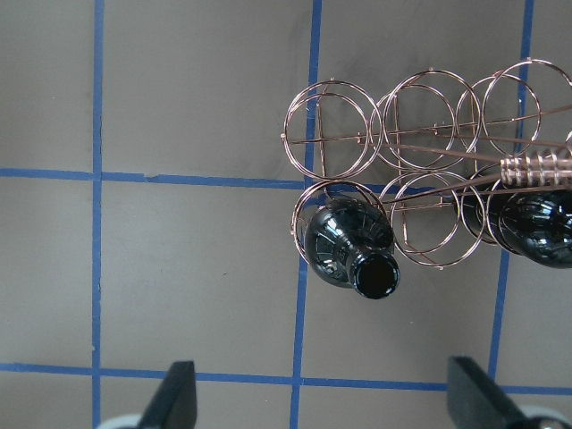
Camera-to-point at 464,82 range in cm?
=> 42.5
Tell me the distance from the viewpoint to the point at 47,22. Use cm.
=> 45.9
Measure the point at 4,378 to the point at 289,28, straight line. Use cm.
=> 54.3
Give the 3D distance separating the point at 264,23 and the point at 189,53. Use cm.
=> 8.9
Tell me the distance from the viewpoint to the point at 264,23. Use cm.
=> 46.1
